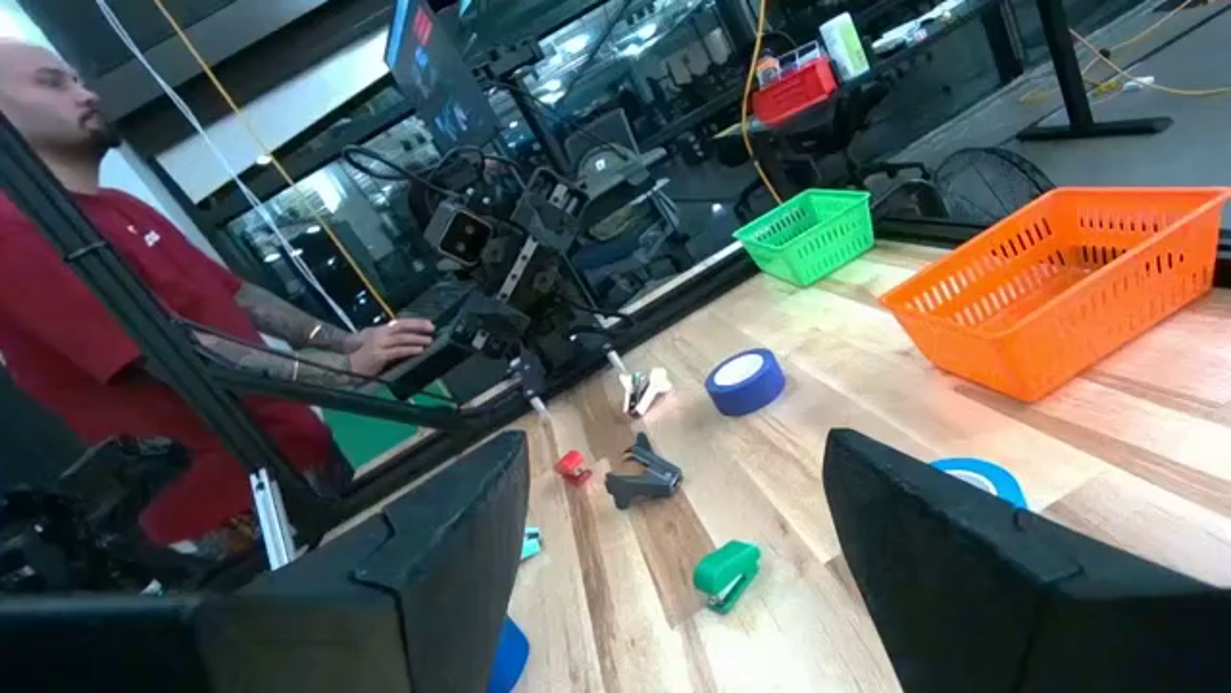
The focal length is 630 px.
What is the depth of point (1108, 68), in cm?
325.4
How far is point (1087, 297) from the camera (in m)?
0.329
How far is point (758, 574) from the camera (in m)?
0.341
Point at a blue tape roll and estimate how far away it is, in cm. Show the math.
Position in the image: (745, 384)
Endpoints: (711, 399), (778, 366)
Apparent size = √((778 − 711)² + (399 − 366)²) = 75 px
Actual size ≈ 6.0 cm
Depth = focal length × actual size / apparent size = 630 × 6.0 / 75 = 50.4 cm
